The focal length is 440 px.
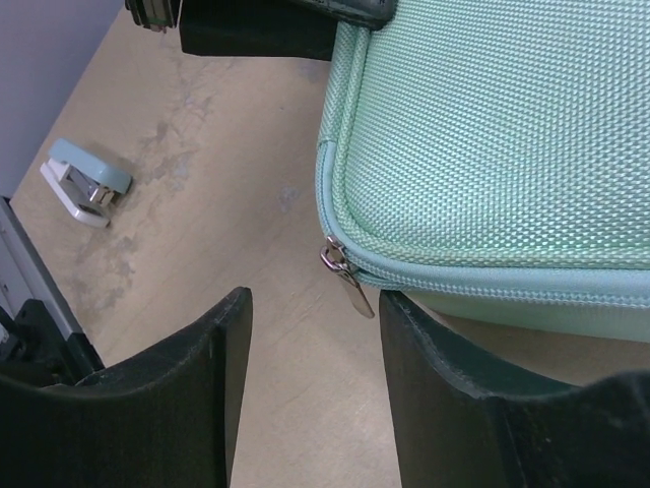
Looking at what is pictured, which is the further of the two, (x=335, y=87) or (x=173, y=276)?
(x=173, y=276)

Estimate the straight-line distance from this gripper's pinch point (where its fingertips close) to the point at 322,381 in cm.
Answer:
9.4

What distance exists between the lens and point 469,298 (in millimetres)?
125

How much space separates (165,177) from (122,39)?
195 mm

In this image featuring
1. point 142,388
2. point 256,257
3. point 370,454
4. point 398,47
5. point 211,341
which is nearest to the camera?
point 142,388

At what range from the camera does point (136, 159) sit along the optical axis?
1.204 feet

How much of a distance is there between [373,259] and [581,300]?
2.04 inches

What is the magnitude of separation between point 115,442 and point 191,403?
27mm

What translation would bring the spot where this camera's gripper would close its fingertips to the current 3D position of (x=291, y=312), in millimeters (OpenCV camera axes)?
(-15, 21, 98)

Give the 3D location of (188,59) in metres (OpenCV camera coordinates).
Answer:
(-0.114, -0.153, 0.366)

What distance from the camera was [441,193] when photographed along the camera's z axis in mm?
117

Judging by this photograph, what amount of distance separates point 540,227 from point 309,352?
0.519ft

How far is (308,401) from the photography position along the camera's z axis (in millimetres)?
228

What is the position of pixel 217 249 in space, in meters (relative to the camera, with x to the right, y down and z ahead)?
(-0.071, 0.004, 0.291)

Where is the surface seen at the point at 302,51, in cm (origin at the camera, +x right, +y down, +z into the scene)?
(-1.0, -8.1, 18.6)

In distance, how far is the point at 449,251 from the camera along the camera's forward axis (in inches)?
4.41

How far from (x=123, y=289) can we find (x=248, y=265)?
4.82 inches

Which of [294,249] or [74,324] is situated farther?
[74,324]

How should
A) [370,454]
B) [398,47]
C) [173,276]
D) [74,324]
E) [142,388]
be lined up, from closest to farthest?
1. [142,388]
2. [398,47]
3. [370,454]
4. [173,276]
5. [74,324]

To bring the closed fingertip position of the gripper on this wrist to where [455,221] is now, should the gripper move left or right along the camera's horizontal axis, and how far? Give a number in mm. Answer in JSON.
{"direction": "right", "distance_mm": 37}

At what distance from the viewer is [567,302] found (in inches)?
3.89

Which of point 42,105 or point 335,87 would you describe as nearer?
point 335,87

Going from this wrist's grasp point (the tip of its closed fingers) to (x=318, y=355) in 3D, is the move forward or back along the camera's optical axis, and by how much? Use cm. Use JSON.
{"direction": "forward", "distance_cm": 8.3}

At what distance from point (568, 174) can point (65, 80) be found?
0.544m

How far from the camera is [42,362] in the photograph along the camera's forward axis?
1.082ft

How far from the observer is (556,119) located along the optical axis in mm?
106

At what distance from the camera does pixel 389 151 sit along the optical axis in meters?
0.130
